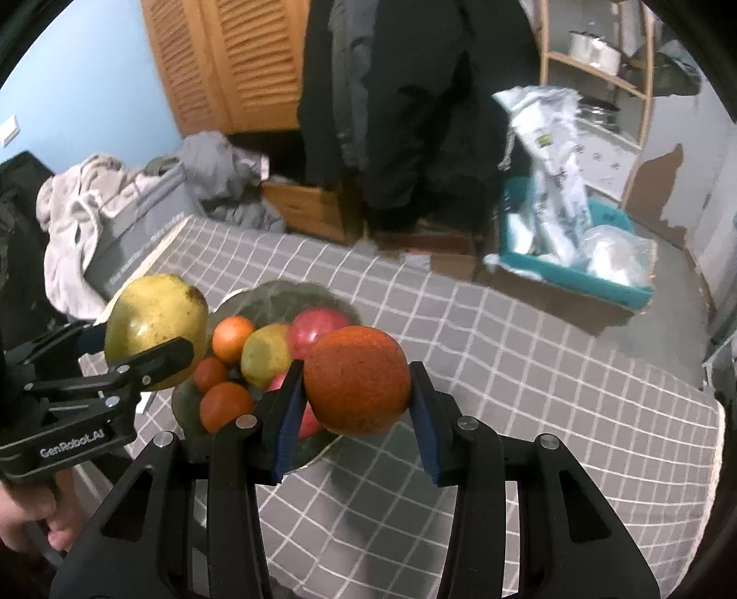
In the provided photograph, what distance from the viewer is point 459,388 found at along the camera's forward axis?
27.2 centimetres

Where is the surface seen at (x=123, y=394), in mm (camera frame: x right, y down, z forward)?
(-98, 41, 85)

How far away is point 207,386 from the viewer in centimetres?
28.4

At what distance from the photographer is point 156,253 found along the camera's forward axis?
0.486 metres

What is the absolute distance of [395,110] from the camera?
411 mm

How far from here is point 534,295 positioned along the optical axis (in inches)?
18.02

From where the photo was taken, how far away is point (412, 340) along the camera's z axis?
0.318 metres

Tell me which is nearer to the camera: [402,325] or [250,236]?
[402,325]

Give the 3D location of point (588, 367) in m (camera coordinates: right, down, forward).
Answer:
(0.292, 0.087, 0.260)

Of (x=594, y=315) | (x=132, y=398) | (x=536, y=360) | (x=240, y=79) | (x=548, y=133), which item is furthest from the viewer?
(x=240, y=79)

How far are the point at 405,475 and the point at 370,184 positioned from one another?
1.687 ft

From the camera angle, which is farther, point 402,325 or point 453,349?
point 402,325

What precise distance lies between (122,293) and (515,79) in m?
0.659

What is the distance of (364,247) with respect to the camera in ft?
3.141

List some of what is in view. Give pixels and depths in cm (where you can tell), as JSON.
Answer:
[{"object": "grey checked tablecloth", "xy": [507, 369], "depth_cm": 28.5}, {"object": "yellow fruit", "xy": [265, 355], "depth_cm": 28.2}, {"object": "plate", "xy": [286, 293], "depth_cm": 34.8}, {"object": "teal bin", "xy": [576, 272], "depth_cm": 37.8}, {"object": "red fruit", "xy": [318, 330]}]

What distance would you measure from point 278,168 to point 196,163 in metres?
0.345

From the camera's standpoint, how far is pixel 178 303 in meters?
0.145

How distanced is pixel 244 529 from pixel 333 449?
237 mm
